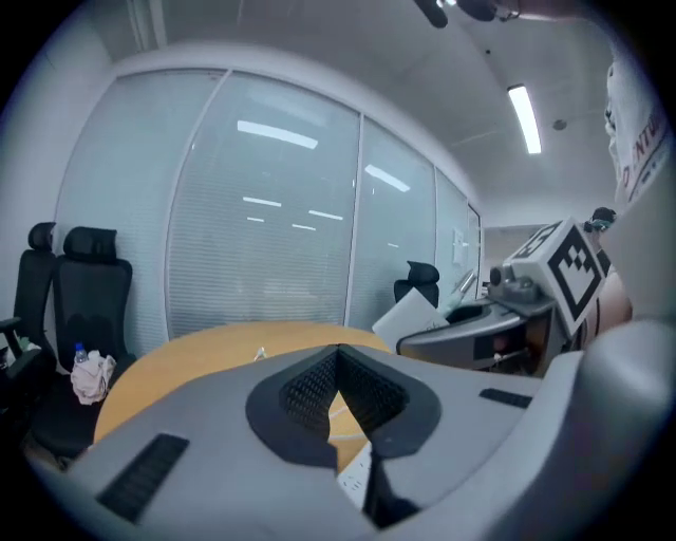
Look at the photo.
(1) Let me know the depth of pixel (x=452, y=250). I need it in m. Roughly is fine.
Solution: 1.77 meters
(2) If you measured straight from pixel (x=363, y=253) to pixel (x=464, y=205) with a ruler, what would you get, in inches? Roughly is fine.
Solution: 86 inches
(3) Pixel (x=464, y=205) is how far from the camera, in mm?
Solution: 1982 millimeters
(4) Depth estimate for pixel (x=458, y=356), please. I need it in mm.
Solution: 88 millimeters
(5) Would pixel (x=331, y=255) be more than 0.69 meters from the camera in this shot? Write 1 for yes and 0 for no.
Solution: 1
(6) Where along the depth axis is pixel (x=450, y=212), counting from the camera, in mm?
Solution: 1729 millimeters
